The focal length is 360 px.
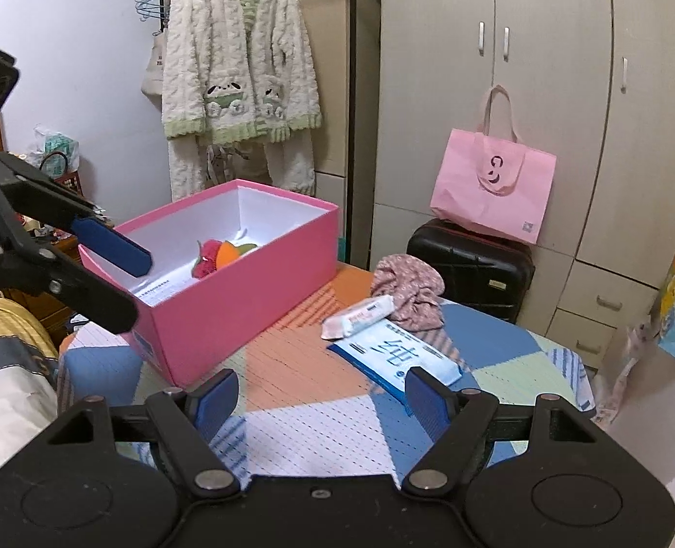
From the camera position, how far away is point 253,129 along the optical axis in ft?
3.503

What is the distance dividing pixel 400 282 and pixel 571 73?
0.853 m

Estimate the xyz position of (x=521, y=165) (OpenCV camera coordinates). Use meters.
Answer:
(0.495, -0.296, 0.858)

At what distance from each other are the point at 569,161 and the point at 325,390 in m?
0.952

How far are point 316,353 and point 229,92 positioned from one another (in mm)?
912

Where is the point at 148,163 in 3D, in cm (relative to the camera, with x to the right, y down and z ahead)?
(-87.2, -52.9, 147.3)

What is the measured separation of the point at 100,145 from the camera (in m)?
1.247

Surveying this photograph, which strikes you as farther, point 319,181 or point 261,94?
point 319,181

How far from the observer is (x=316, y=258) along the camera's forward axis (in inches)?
18.59

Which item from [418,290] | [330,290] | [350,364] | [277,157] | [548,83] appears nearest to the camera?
[350,364]

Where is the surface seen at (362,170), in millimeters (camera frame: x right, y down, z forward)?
(97, -399, 1354)

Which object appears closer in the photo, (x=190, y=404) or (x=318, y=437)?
(x=190, y=404)

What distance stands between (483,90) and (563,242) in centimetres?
51.2

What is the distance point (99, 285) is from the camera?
0.129 meters

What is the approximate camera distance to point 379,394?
0.349m

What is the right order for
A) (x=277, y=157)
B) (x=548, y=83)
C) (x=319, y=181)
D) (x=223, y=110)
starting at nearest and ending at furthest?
(x=548, y=83), (x=223, y=110), (x=277, y=157), (x=319, y=181)

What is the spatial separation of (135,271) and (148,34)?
1617 millimetres

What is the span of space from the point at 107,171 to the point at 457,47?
144.2 centimetres

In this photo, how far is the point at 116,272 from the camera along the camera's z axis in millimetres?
421

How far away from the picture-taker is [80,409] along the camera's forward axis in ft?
0.222

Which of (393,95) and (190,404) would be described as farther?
(393,95)

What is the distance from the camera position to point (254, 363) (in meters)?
0.377

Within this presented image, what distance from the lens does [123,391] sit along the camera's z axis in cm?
32.4
